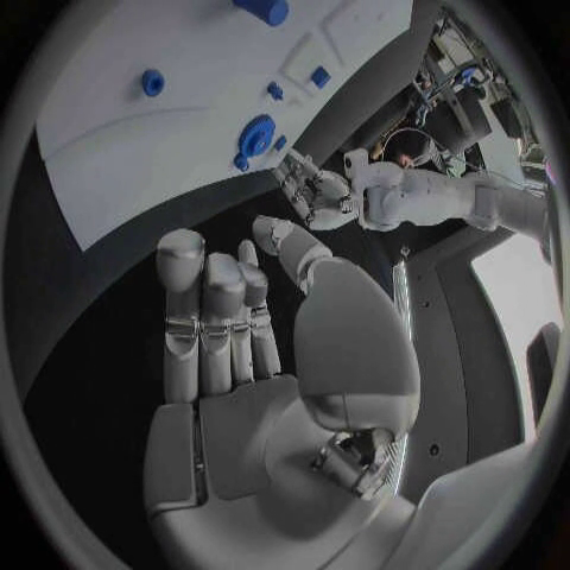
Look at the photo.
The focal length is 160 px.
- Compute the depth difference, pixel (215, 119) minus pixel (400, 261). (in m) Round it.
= -2.51
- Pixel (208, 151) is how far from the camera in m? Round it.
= 0.16
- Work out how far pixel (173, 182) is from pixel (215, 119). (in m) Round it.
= 0.08
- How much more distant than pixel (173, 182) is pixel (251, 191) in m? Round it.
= 0.24
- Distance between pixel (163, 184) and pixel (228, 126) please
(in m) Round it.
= 0.10
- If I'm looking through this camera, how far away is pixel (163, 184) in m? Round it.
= 0.14
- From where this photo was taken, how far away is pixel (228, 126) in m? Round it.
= 0.15
